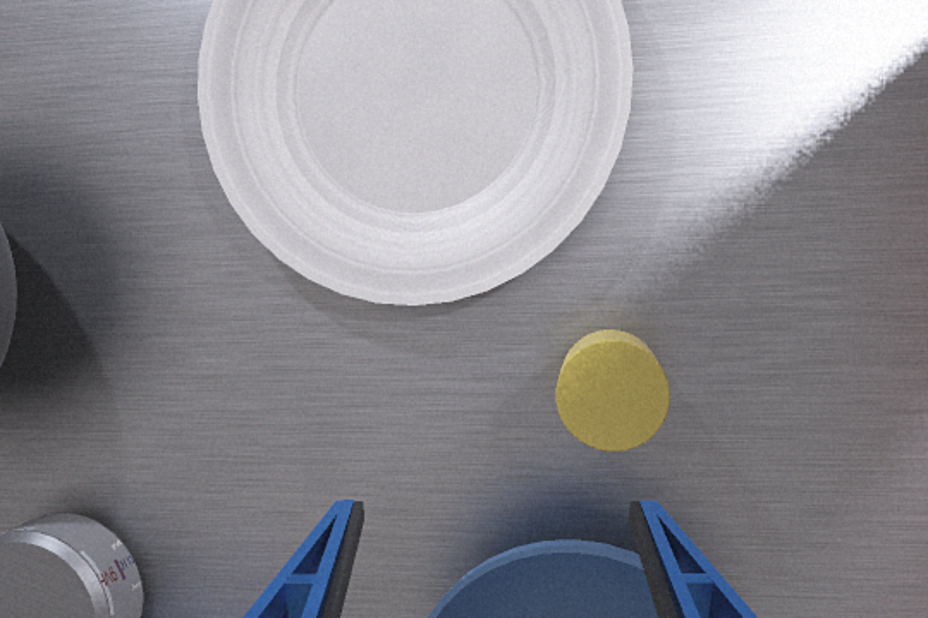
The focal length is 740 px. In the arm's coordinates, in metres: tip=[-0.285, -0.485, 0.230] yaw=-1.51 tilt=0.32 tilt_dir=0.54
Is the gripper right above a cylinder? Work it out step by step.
Cylinder: pixel (612, 392)
Going straight down, the gripper lands at: (554, 365)
Error right in the picture: about 0.027 m
Error up in the picture: about -0.004 m
Picture right, in the arm's axes = (cos(yaw), sin(yaw)) = (cos(-1.51), sin(-1.51)) = (0.061, -0.998)
Picture up, in the arm's axes = (-sin(yaw), cos(yaw)) = (0.998, 0.061)
Move = error right * picture right + error up * picture up = 0.027 * (0.061, -0.998) + (-0.004) * (0.998, 0.061) = (-0.002, -0.027) m
Goal = tip + move = (-0.285, -0.485) + (-0.002, -0.027) = (-0.287, -0.512) m
Length of the move = sqrt((-0.002)^2 + (-0.027)^2) = 0.027 m
Lined up (within 0.02 m)? 0.027 >= 0.02, so no
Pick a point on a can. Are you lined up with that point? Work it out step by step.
Can: pixel (50, 574)
Going straight down, the gripper lands at: (554, 365)
Error right in the picture: about -0.239 m
Error up in the picture: about -0.102 m
Picture right, in the arm's axes = (cos(yaw), sin(yaw)) = (cos(-1.51), sin(-1.51)) = (0.061, -0.998)
Picture up, in the arm's axes = (-sin(yaw), cos(yaw)) = (0.998, 0.061)
Move = error right * picture right + error up * picture up = -0.239 * (0.061, -0.998) + (-0.102) * (0.998, 0.061) = (-0.116, 0.232) m
Goal = tip + move = (-0.285, -0.485) + (-0.116, 0.232) = (-0.401, -0.253) m
Length of the move = sqrt((-0.116)^2 + 0.232^2) = 0.259 m
Lined up (within 0.02 m)? 0.259 >= 0.02, so no
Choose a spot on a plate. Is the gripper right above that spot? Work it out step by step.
Plate: pixel (413, 134)
Going straight down, the gripper lands at: (554, 365)
Error right in the picture: about -0.067 m
Error up in the picture: about 0.109 m
Picture right, in the arm's axes = (cos(yaw), sin(yaw)) = (cos(-1.51), sin(-1.51)) = (0.061, -0.998)
Picture up, in the arm's axes = (-sin(yaw), cos(yaw)) = (0.998, 0.061)
Move = error right * picture right + error up * picture up = -0.067 * (0.061, -0.998) + 0.109 * (0.998, 0.061) = (0.105, 0.074) m
Goal = tip + move = (-0.285, -0.485) + (0.105, 0.074) = (-0.180, -0.411) m
Length of the move = sqrt(0.105^2 + 0.074^2) = 0.128 m
Lined up (within 0.02 m)? 0.128 >= 0.02, so no
